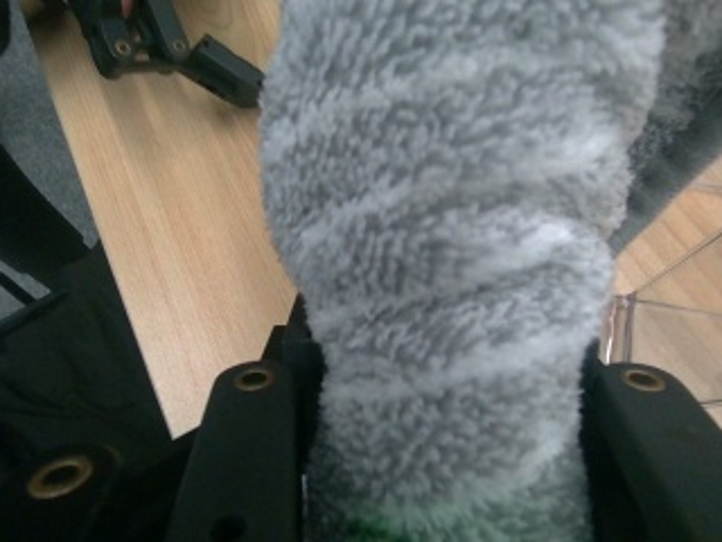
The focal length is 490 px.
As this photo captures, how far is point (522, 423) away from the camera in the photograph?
0.06 m

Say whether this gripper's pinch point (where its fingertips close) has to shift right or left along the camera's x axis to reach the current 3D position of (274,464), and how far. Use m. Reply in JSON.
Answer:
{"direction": "left", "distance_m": 0.022}

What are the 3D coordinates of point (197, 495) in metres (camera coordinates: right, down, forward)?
(-0.017, 0.024, 0.052)

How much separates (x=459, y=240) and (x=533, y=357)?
0.02m

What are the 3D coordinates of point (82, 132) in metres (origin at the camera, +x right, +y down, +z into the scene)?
(-0.140, -0.070, 0.249)

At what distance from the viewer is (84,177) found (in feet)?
0.79

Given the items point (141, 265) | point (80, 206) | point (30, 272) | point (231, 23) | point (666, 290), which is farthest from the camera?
point (80, 206)

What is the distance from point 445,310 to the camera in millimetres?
64

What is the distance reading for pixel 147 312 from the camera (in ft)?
0.71

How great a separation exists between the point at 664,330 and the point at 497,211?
164 millimetres

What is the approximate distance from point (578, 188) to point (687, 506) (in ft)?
0.12

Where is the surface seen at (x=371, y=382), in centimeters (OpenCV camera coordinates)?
(0.1, 1.5, 6.8)

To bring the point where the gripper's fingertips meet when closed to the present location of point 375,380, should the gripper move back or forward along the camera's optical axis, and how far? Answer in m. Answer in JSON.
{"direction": "back", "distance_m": 0.044}

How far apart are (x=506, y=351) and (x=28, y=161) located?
121.3 centimetres

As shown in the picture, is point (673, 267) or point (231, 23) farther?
point (231, 23)

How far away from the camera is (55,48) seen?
0.27 metres

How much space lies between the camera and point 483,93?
5.8 cm

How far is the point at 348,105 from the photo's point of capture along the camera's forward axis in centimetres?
6.2

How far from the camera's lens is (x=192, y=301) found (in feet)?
0.70

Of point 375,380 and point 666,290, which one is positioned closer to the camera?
point 375,380

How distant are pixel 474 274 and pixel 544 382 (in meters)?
0.02

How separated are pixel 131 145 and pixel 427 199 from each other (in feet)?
0.73

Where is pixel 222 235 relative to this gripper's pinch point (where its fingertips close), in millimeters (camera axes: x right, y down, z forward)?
(-74, -22, 110)

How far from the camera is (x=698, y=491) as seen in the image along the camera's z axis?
5.0 centimetres

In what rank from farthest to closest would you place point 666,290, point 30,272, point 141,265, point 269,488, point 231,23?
1. point 30,272
2. point 231,23
3. point 141,265
4. point 666,290
5. point 269,488

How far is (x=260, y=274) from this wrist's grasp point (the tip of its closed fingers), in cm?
11.6

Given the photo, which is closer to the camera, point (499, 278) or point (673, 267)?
point (499, 278)
